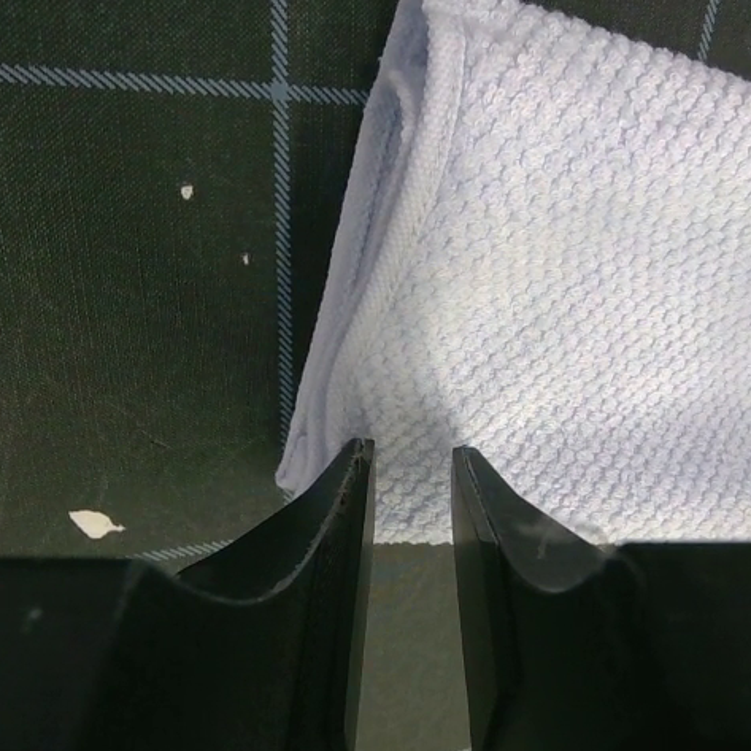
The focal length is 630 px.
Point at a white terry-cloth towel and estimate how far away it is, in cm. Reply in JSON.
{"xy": [626, 273], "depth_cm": 15.8}
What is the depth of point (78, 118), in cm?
11.5
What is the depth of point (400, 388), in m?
0.145
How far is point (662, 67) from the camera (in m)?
0.139
